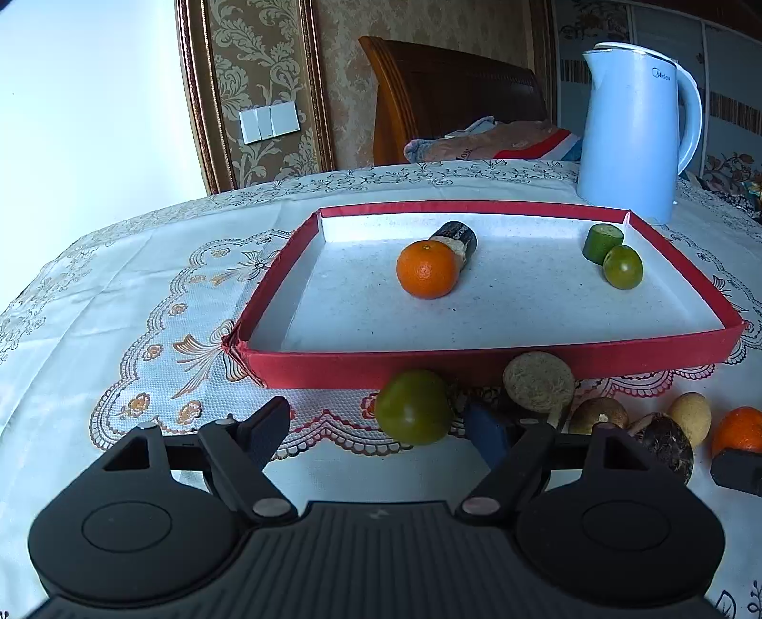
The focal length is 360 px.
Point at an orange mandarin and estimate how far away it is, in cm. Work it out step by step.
Location: (427, 269)
Opposite edges: (398, 256), (457, 280)
Apparent span = √((457 − 398)² + (280 − 256)²) = 64 px
True span ≈ 4.3 cm
Distance from the camera = focal length × true span ÷ apparent span = 360 × 4.3 ÷ 64 = 24.2 cm
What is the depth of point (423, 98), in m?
1.125
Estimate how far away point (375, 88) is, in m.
1.096
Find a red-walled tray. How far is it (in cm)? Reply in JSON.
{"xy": [476, 364], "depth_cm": 15.9}
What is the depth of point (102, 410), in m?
0.178
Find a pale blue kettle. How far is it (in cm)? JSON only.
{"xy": [634, 129], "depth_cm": 30.4}
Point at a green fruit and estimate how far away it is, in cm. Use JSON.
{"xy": [413, 407], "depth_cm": 14.1}
